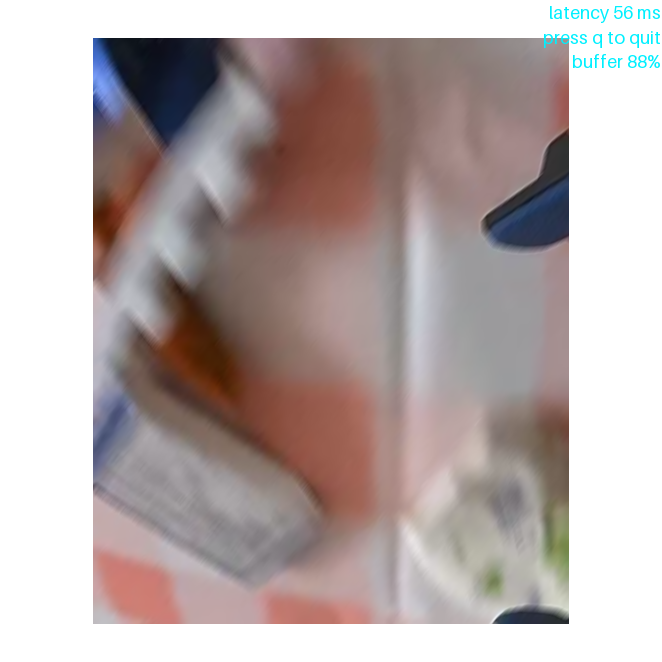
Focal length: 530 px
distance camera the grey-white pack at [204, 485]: approx. 0.191 m
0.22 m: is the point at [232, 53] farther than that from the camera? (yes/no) no
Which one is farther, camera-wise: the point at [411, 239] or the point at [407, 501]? the point at [407, 501]
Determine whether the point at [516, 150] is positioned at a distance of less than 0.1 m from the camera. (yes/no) no
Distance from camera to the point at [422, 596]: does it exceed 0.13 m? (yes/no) yes
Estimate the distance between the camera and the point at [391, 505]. approx. 0.197 m
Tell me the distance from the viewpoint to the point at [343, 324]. approx. 0.182 m
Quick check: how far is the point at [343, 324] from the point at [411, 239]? approx. 0.038 m
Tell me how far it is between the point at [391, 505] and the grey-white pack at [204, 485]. approx. 0.073 m
